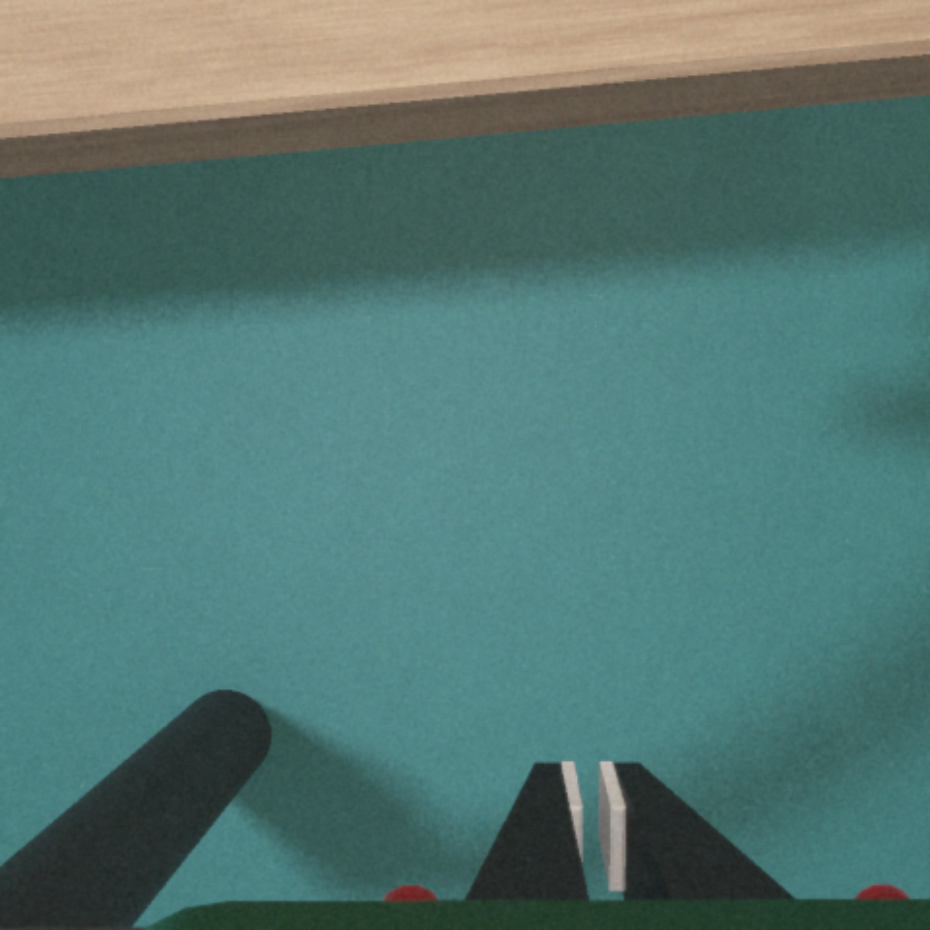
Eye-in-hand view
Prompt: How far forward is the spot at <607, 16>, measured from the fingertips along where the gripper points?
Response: 5.2 centimetres

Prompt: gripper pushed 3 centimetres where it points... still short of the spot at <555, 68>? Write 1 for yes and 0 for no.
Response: 1

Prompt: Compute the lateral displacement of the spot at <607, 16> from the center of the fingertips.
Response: Right: 0.8 centimetres

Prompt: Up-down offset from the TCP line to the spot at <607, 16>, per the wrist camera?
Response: Up: 12.2 centimetres

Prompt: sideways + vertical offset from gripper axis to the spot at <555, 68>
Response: Left: 0.2 centimetres and up: 11.3 centimetres

